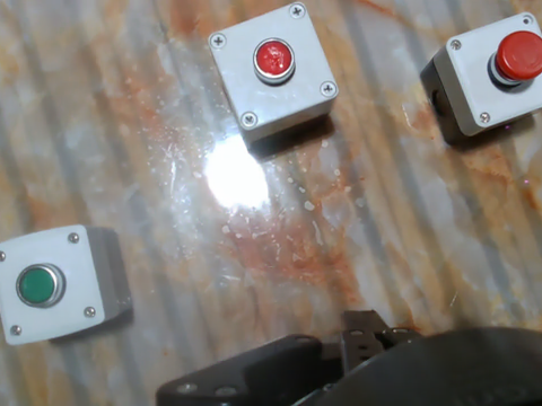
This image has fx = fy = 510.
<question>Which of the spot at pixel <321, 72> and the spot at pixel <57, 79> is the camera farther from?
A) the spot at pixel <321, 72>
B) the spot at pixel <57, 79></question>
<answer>B</answer>
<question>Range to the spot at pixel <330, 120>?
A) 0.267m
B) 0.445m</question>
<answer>B</answer>
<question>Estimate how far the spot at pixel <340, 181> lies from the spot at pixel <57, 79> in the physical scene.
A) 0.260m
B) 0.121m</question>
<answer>A</answer>
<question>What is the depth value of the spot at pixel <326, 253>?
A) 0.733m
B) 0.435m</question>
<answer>B</answer>
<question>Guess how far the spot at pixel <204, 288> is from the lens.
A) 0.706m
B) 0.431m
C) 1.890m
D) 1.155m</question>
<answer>B</answer>
